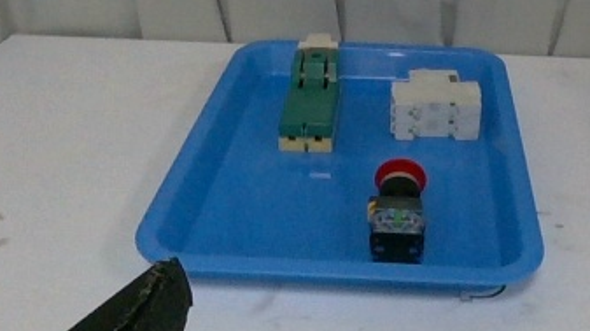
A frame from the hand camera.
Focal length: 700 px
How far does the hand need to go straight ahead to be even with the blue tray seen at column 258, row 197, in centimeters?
The fingertips would come level with the blue tray seen at column 258, row 197 after a forward move of 35.7 cm.
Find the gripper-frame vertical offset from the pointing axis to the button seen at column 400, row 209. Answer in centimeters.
In the gripper frame, the vertical correction needed to align with the button seen at column 400, row 209 is 22.0 cm down.
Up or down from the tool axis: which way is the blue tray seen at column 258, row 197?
In the gripper's own frame, pointing straight at the blue tray seen at column 258, row 197 requires the gripper to move down.
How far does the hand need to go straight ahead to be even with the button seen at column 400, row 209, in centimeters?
The fingertips would come level with the button seen at column 400, row 209 after a forward move of 30.4 cm.
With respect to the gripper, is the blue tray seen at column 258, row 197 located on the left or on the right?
Relative to my fingers, the blue tray seen at column 258, row 197 is on my left.
